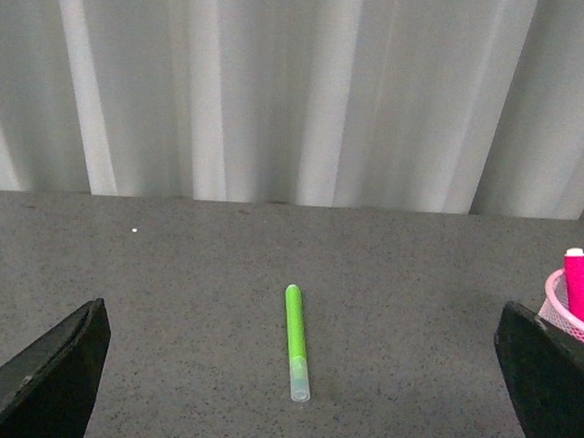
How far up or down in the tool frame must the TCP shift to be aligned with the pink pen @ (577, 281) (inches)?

Down 6.1 inches.

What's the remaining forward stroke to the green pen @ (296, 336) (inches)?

Approx. 10.1 inches.

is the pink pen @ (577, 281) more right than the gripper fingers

Yes.

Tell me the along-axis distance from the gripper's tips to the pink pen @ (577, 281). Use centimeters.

Approx. 21.4 centimeters.

